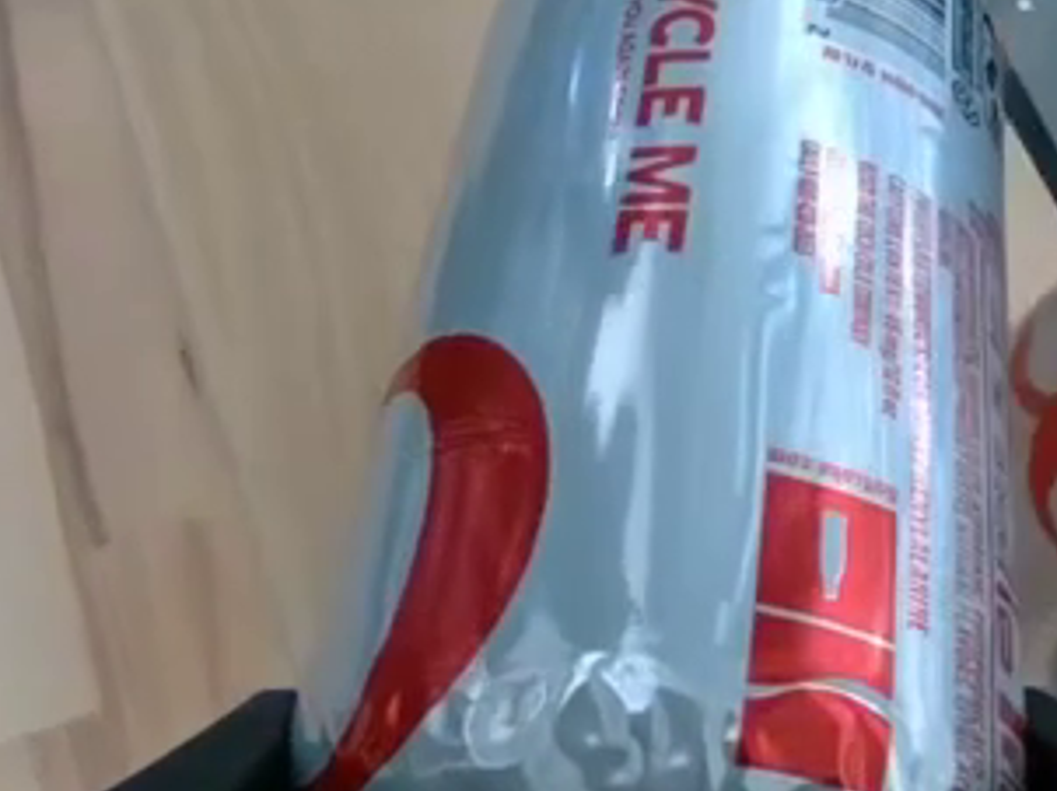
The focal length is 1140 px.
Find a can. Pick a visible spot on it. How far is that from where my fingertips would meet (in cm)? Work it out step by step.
Where the fingertips would meet: at (656, 733), depth ≈ 10.9 cm
Can: at (656, 729), depth ≈ 8.2 cm
Ahead = object depth − fingertip depth = 8.2 − 10.9 = -2.7 cm
Right of the fingertips ≈ -0.3 cm
Down from the fingertips ≈ -0.5 cm
Straight-line distance = √(ahead² + right² + down²) = √((-2.7)² + (-0.3)² + (-0.5)²) = 2.8 cm
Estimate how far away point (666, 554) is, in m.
0.087
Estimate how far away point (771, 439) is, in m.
0.090
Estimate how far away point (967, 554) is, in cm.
9.3
